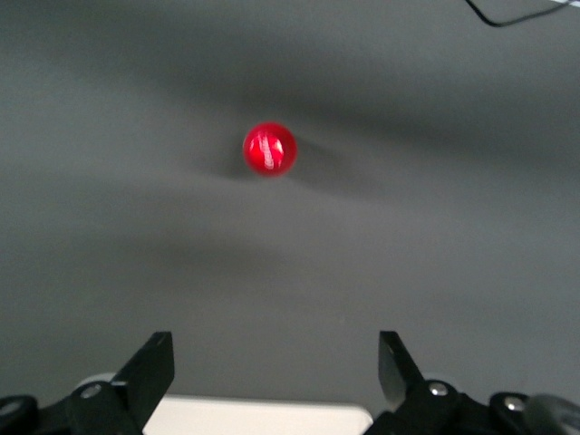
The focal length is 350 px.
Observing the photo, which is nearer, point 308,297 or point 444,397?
point 444,397

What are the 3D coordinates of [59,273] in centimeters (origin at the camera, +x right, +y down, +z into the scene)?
(-29.7, 7.0, 43.7)

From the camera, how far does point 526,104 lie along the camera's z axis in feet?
1.408

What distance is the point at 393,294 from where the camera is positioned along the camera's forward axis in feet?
1.537

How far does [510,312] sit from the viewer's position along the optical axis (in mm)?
484

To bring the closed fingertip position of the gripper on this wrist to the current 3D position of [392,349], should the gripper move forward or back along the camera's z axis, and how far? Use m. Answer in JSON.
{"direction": "back", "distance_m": 0.036}

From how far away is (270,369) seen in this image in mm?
481

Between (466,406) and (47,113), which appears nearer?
(466,406)

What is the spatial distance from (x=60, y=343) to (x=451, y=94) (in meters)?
0.591

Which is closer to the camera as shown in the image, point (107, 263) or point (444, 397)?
point (444, 397)

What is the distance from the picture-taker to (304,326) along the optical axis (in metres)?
0.471

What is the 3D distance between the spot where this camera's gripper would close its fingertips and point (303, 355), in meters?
0.353

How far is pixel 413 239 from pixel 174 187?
31.0 cm

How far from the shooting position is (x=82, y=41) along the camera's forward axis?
0.388 m

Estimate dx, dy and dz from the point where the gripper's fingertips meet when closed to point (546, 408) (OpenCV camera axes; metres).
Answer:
(0.155, 0.056, 0.044)

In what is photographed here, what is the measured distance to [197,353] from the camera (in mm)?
470

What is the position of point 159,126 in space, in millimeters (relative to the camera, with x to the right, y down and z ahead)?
(-159, -108, 410)

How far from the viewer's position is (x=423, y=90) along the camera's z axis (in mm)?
419

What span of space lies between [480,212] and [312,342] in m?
0.282

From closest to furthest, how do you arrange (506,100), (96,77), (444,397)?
(444,397) → (96,77) → (506,100)

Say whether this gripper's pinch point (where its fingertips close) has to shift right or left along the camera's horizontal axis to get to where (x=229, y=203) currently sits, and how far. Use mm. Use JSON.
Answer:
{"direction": "left", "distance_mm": 70}

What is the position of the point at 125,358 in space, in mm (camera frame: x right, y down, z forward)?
(-226, 188, 465)

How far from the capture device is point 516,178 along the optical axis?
447 millimetres

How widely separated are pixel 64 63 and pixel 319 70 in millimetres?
289

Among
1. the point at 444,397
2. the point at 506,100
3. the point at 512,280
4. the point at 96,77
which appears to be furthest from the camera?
the point at 512,280

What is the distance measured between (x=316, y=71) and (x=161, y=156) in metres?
0.210

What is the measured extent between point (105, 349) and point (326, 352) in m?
0.297
